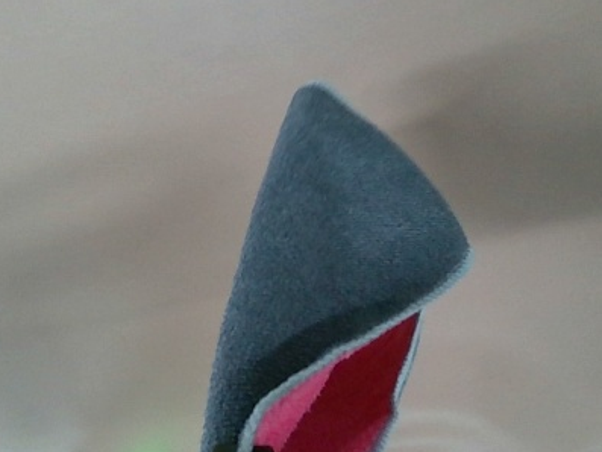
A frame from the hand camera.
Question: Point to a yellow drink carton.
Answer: Not in view

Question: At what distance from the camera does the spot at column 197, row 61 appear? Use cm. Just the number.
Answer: 52.8

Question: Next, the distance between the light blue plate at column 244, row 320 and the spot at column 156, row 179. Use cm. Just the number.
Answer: Not visible

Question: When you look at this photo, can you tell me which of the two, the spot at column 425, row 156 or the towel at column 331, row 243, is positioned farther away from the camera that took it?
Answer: spot at column 425, row 156

